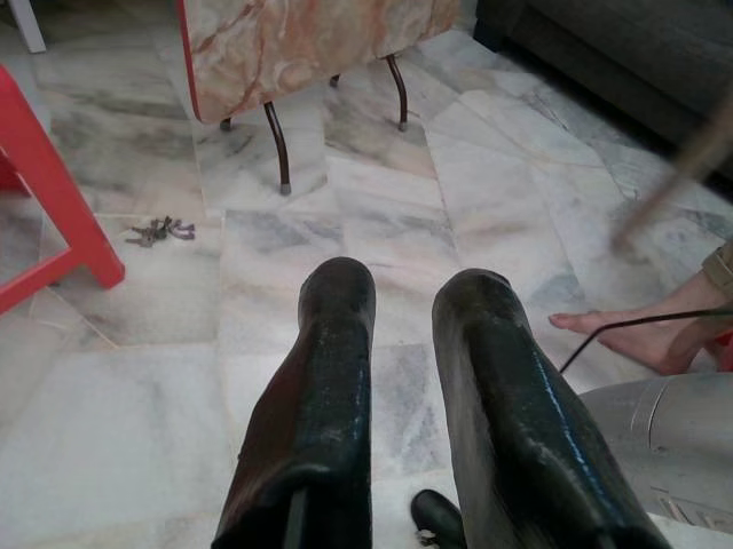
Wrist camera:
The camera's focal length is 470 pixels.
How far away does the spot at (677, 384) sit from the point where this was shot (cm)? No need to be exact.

33 cm.

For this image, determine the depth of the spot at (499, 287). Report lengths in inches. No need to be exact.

4 in.

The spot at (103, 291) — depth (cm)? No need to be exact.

85 cm.

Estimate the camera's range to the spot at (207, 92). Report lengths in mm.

784 mm.

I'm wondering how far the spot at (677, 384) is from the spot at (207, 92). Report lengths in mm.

779 mm.

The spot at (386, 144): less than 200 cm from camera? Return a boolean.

True

